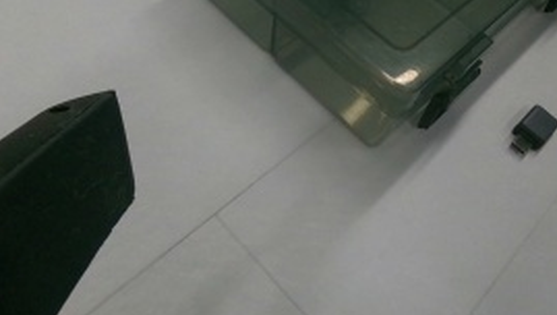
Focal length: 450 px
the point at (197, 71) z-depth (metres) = 0.201
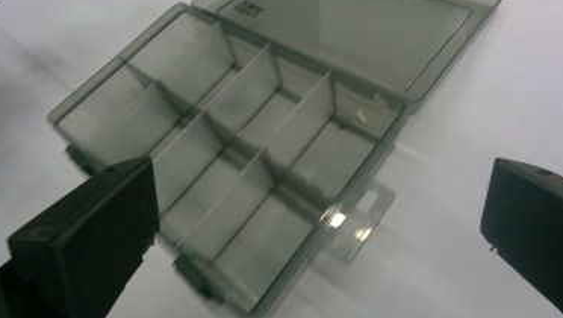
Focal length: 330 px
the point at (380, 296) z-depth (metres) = 0.169
